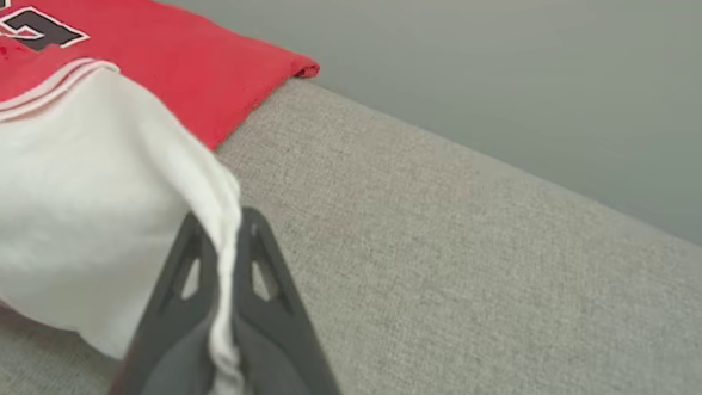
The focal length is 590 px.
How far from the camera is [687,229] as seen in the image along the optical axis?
0.55 metres

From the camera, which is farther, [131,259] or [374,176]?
[374,176]

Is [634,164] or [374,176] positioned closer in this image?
[374,176]

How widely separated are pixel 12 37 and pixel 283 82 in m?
0.15

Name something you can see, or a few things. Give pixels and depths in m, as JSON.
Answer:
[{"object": "white cloth", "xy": [62, 217], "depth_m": 0.121}]

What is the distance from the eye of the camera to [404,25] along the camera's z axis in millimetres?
495

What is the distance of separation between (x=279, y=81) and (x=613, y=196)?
33.5 centimetres

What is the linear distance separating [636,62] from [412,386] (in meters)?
0.33

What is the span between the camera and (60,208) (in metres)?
0.12

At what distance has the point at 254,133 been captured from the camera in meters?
0.30

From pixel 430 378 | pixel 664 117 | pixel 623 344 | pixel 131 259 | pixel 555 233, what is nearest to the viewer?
pixel 131 259

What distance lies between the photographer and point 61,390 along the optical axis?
0.19 metres

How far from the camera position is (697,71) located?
1.493 ft

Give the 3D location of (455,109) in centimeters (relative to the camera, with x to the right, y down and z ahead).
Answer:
(8.5, -7.6, 53.4)

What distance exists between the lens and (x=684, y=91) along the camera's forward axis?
467mm

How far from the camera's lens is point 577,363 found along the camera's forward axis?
0.28m

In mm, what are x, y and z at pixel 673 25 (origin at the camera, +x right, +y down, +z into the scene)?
(207, -114, 437)

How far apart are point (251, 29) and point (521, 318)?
36.9cm
